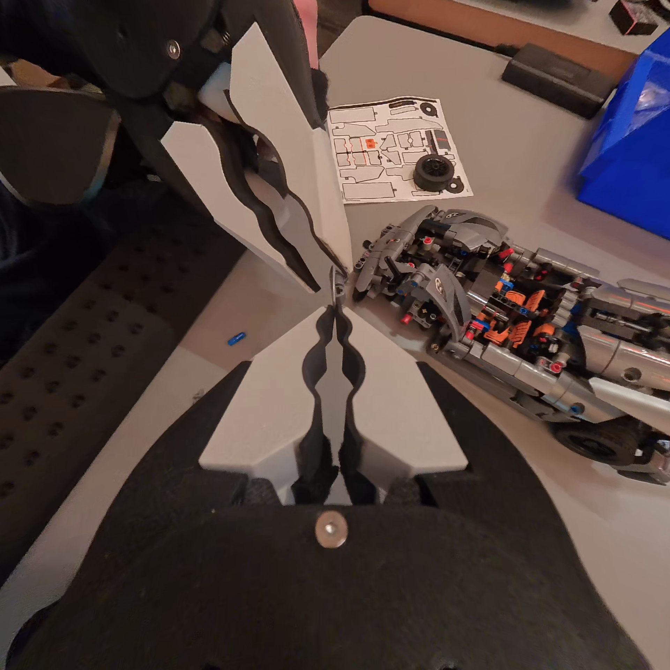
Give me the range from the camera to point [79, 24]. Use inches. 4.7 in
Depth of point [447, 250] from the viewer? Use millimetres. 261 mm
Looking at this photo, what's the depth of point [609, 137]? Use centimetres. 27.4 cm
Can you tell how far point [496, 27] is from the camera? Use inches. 15.4 in
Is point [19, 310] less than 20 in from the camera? yes
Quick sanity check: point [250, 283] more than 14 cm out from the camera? yes
